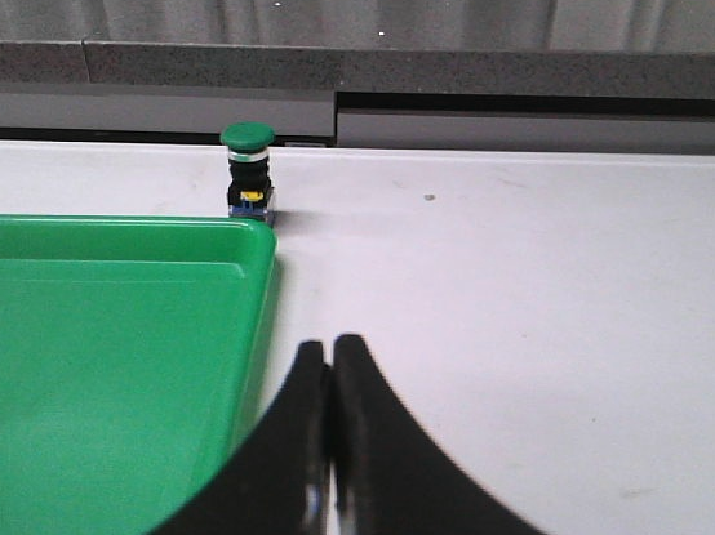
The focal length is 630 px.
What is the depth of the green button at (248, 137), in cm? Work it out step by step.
Actual size ≈ 3.6 cm
Endpoints: (221, 137), (274, 137)
Size in pixels = 274 - 221 = 53 px
Distance = focal length * actual size / size in pixels = 630 * 3.6 / 53 = 42.8 cm
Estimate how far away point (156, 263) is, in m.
0.438
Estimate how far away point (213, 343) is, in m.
0.369
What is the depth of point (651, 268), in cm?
43.0
